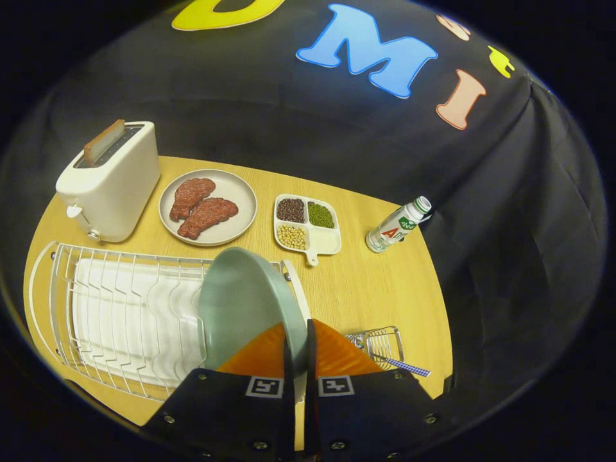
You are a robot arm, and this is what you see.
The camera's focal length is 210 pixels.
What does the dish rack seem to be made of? It seems to be made of metal wire.
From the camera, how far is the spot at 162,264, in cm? 29.1 cm.
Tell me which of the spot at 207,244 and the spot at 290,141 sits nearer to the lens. The spot at 207,244.
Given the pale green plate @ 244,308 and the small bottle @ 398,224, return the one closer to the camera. The pale green plate.
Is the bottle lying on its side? No, it's standing upright.
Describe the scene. A gripper with orange fingers holds a pale green dish over a wire rack on a light wood-look table. Behind it are a white toaster, a plate with two brown meat-like pieces, a divided white dish of beans or grains, and a bottle. A dark fabric backdrop with colourful letters surrounds the table.
